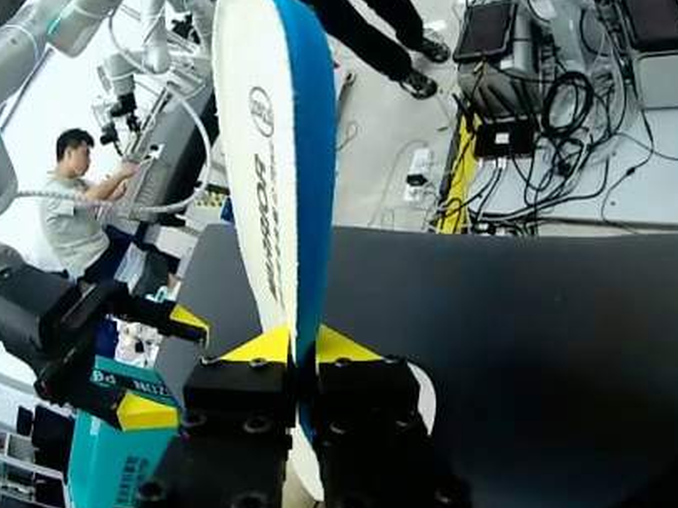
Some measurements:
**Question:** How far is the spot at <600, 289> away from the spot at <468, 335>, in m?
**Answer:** 0.105 m.

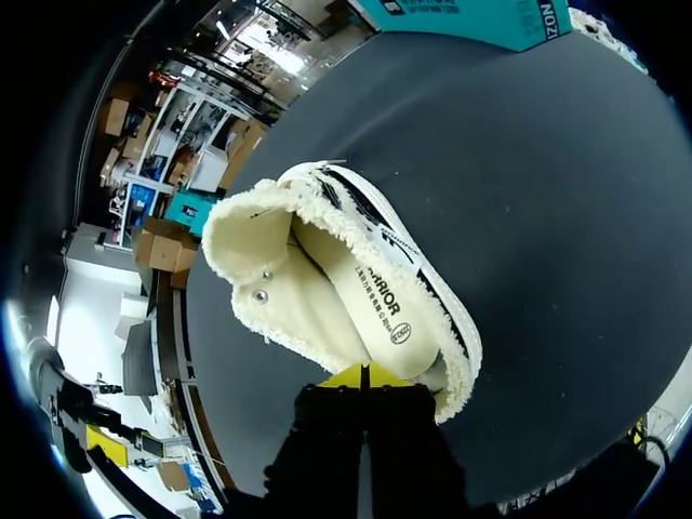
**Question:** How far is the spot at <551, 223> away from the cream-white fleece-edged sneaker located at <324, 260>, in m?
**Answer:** 0.185 m.

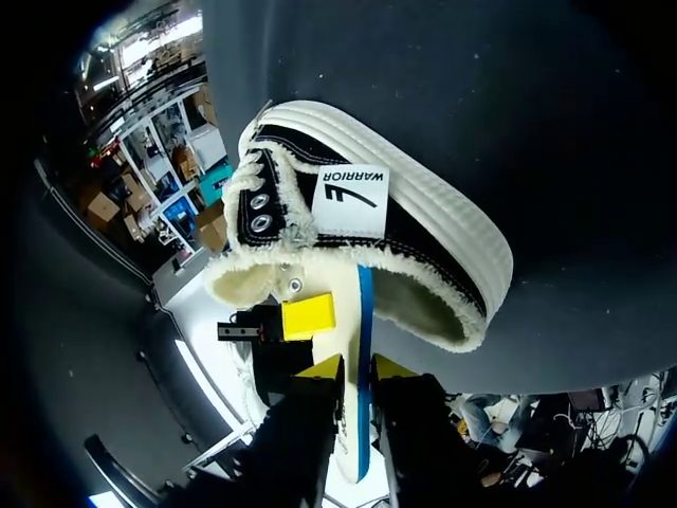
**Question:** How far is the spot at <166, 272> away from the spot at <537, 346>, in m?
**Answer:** 4.317 m.

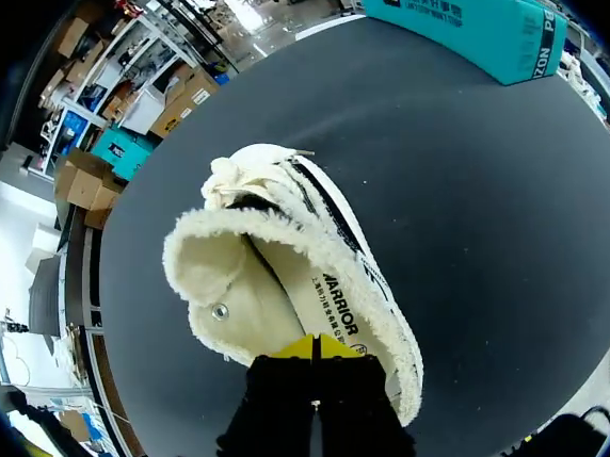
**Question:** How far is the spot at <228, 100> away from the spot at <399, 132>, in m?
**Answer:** 0.312 m.

